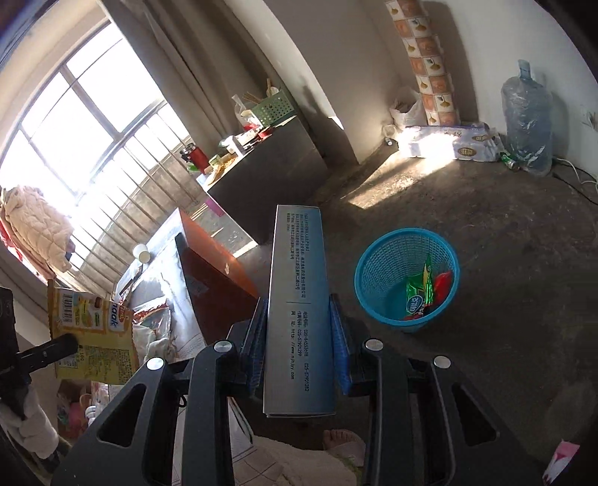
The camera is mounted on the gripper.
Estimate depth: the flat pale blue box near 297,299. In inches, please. 4
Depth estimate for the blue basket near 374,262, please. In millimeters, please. 583
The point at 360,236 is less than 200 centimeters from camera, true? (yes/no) yes
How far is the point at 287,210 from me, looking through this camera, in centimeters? 15
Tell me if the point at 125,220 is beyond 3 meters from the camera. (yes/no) no
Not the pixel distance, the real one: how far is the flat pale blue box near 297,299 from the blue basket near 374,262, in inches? 21
